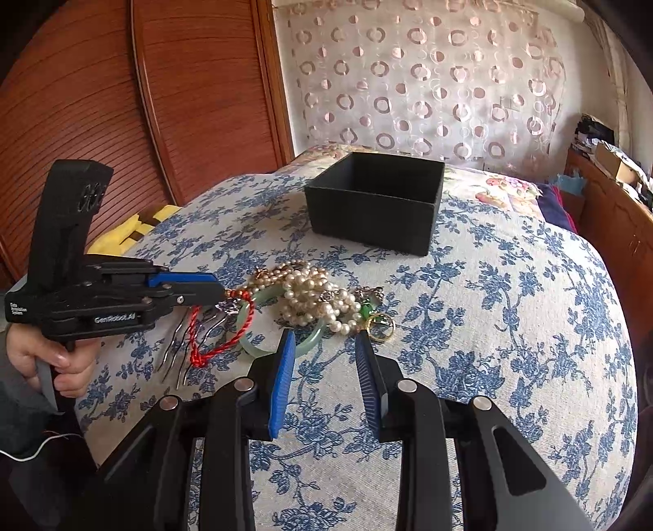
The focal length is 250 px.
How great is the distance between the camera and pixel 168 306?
138mm

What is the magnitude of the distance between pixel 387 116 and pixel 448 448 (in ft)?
7.072

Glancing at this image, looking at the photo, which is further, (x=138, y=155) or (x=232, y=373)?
(x=138, y=155)

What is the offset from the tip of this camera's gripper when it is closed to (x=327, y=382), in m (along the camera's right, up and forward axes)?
(0.001, -0.032, 0.022)

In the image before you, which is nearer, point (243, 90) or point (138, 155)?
point (138, 155)

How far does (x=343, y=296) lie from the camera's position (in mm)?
178

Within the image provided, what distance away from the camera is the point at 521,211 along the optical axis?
788mm

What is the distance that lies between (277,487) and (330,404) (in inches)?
2.46

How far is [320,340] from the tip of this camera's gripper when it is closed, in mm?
48

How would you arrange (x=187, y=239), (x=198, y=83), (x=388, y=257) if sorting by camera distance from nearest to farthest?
(x=388, y=257)
(x=187, y=239)
(x=198, y=83)

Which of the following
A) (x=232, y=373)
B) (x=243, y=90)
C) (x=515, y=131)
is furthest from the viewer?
(x=515, y=131)

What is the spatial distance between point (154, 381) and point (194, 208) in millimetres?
322

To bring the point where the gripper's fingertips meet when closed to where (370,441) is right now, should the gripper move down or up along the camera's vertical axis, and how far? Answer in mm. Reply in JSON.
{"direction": "down", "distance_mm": 58}

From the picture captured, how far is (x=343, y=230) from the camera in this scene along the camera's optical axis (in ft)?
0.829

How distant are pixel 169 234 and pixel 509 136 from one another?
2160 millimetres

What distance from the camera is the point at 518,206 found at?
2.673ft

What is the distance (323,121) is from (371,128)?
0.444 metres

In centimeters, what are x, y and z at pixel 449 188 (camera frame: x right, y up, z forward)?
(54.8, 38.4, 96.2)

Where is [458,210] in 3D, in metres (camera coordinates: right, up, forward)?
(0.171, 0.084, 0.283)

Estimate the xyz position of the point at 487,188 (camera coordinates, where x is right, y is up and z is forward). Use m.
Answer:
(0.751, 0.405, 0.941)

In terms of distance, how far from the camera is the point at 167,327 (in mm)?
198

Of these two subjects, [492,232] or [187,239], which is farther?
[187,239]

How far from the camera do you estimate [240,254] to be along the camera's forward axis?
0.265m

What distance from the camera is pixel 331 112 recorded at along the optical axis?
1.872 metres

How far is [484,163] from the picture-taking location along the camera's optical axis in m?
1.574

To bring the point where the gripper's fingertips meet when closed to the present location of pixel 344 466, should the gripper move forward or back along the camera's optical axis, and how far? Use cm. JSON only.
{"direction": "back", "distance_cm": 2.0}

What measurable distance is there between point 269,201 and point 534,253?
36.0 cm
